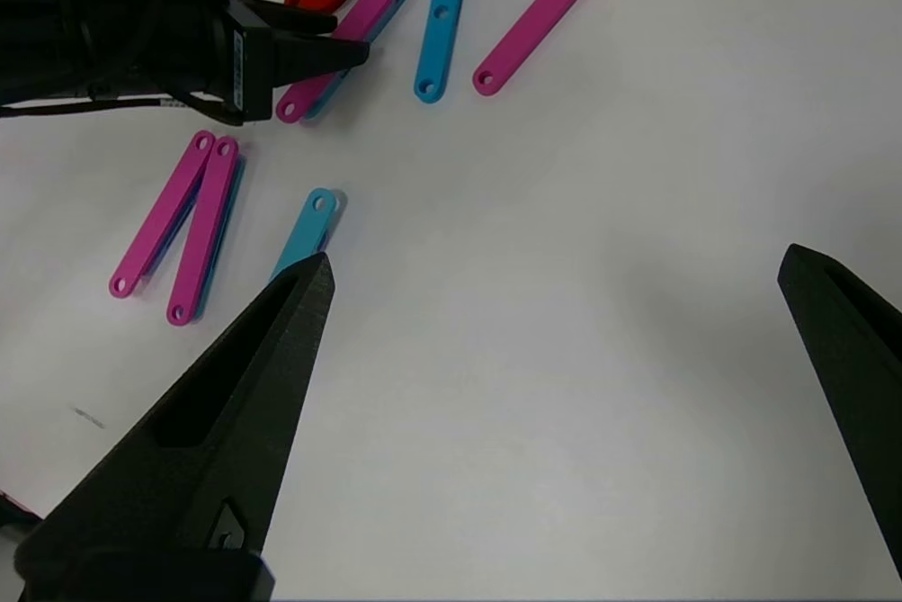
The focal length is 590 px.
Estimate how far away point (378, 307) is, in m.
0.347
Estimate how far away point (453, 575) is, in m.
0.303
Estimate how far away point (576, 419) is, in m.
0.301
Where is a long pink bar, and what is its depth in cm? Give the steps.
Location: (161, 220)
Opposite edges: (116, 297), (211, 134)
Apparent size = √((211 - 116)² + (297 - 134)²) = 189 px
Real size ≈ 12.8 cm
Depth = focal length × real size / apparent size = 590 × 12.8 / 189 = 40.0 cm
